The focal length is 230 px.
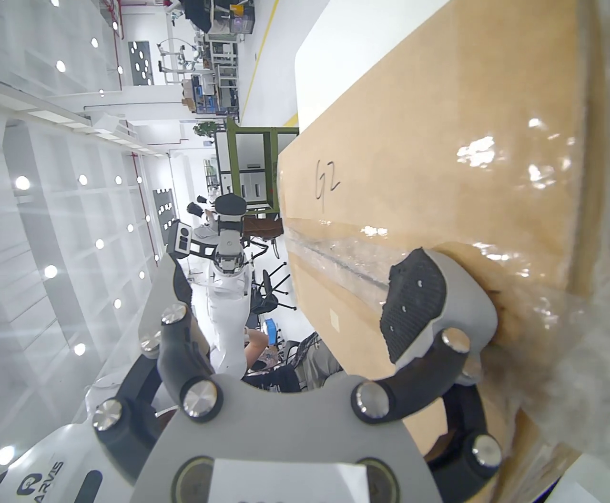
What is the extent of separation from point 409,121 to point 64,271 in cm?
602.0

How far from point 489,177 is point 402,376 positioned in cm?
7.0

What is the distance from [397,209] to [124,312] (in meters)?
7.022

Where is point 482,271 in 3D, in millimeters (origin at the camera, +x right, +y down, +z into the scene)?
(67, 11, 81)

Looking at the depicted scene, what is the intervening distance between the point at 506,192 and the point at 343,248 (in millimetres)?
119

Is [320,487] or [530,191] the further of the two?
[530,191]

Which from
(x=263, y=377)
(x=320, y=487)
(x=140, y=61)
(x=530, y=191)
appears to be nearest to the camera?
(x=320, y=487)

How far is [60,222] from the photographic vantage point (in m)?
4.036

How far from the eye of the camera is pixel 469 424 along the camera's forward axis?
63mm

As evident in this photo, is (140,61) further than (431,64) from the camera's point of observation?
Yes

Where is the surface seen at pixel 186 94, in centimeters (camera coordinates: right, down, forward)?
(-262.2, -336.9, 501.4)

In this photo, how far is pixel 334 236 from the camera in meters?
0.195

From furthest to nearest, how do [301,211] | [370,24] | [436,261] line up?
[370,24]
[301,211]
[436,261]

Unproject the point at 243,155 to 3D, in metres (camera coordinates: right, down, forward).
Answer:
(-0.470, -0.701, 1.847)

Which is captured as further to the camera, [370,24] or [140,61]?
[140,61]

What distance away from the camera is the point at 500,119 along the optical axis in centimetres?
6.7

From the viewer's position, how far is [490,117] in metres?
0.069

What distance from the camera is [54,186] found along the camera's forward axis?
3.972m

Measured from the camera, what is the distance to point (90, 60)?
4.617 m

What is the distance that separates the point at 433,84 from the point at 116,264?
695.9cm

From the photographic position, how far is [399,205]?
11.3 centimetres

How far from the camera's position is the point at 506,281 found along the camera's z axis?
0.073 meters

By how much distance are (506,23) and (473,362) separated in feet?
0.349
